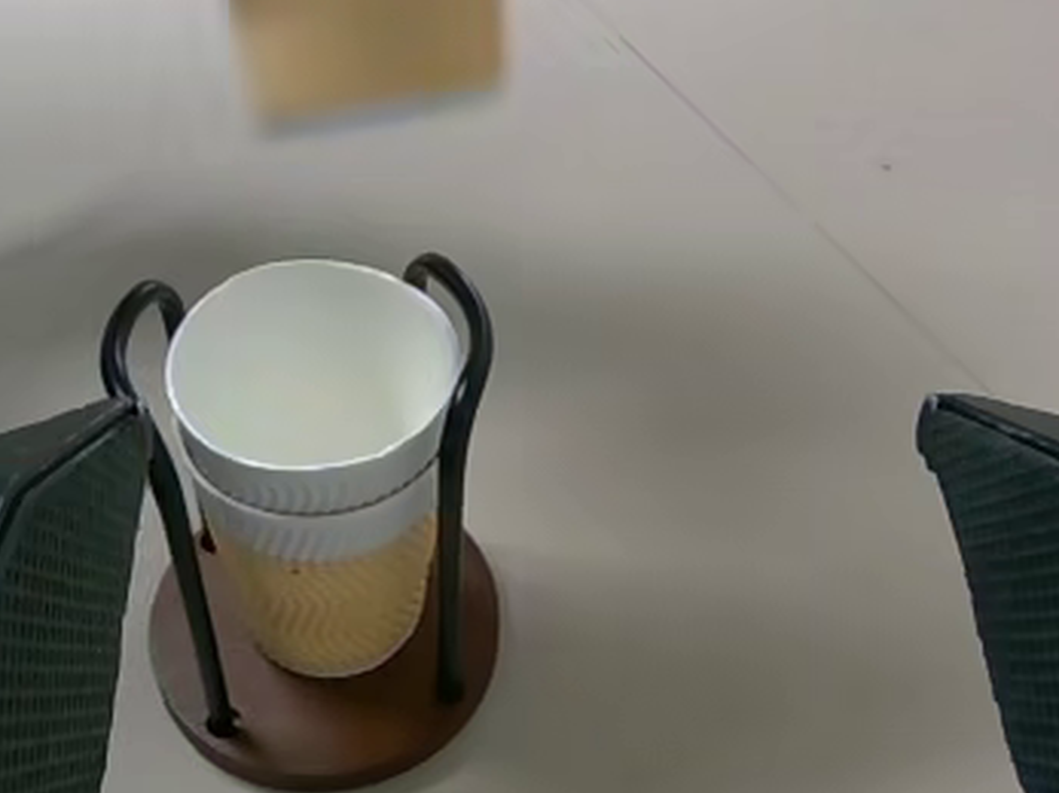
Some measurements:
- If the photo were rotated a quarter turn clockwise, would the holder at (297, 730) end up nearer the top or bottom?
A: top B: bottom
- A
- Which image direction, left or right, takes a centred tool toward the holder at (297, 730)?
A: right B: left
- B
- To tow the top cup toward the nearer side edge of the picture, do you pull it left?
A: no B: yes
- B
